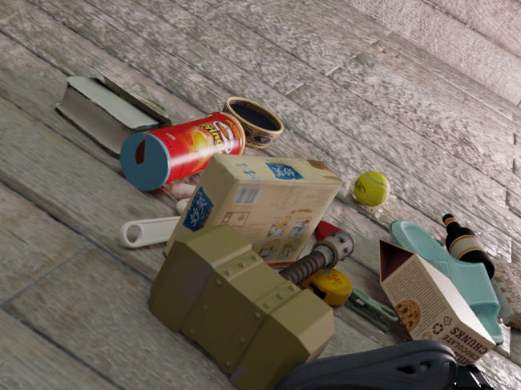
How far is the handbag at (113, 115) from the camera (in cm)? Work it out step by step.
Endpoints: (56, 106), (171, 124)
Actual size ≈ 17.9 cm
Apparent size = √((171 − 56)² + (124 − 106)²) = 116 px
Focal length ≈ 740 px
Distance from the camera = focal length × actual size / apparent size = 740 × 17.9 / 116 = 114.2 cm
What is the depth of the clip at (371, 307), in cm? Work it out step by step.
Endpoints: (352, 290), (397, 321)
Actual size ≈ 7.7 cm
Apparent size = √((397 − 352)² + (321 − 290)²) = 55 px
Distance from the camera = focal length × actual size / apparent size = 740 × 7.7 / 55 = 103.6 cm
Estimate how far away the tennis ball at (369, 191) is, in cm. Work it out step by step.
Endpoints: (353, 188), (389, 188)
Actual size ≈ 6.7 cm
Apparent size = 389 − 353 = 36 px
Distance from the camera = focal length × actual size / apparent size = 740 × 6.7 / 36 = 137.7 cm
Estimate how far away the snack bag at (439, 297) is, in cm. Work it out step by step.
Endpoints: (381, 240), (470, 364)
Actual size ≈ 22.0 cm
Apparent size = √((470 − 381)² + (364 − 240)²) = 153 px
Distance from the camera = focal length × actual size / apparent size = 740 × 22.0 / 153 = 106.4 cm
